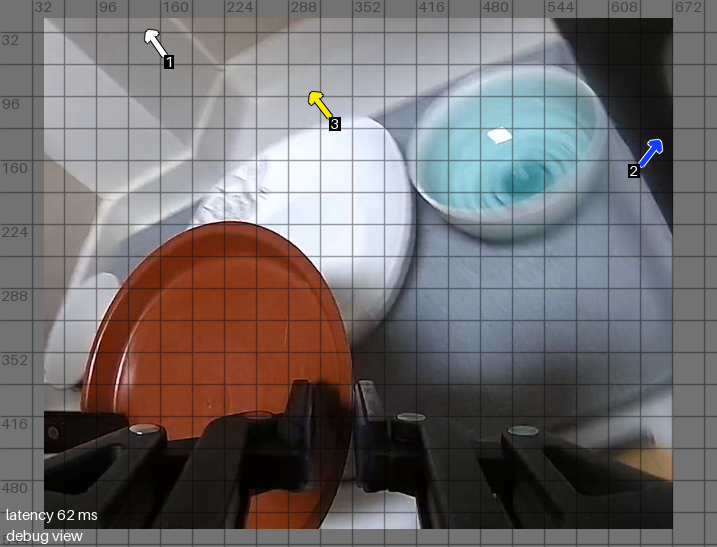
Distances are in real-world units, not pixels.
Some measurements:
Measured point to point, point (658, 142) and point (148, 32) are 49.3 cm apart.
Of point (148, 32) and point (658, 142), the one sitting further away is point (148, 32).
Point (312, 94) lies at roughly 53.0 cm from the camera.
